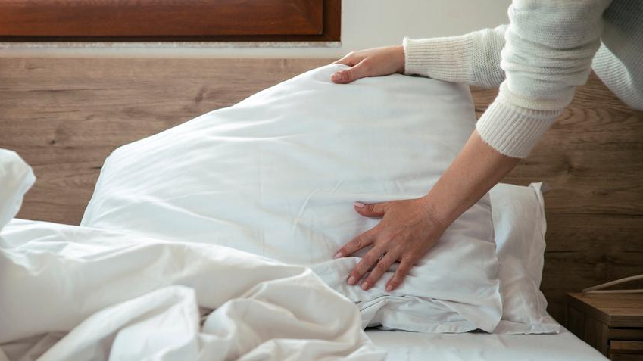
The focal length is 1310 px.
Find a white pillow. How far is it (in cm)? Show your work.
Pixel: (316, 187)
Edge pixels: (114, 153), (490, 218)
Size in the image = sqrt((490 - 114)^2 + (218 - 153)^2) = 382 px
Actual size ≈ 60.0 cm
Depth = focal length * actual size / size in the image = 1310 * 60.0 / 382 = 205.8 cm
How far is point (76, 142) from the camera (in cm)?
256.5
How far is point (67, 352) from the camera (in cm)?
152.5
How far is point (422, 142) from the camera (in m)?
2.058
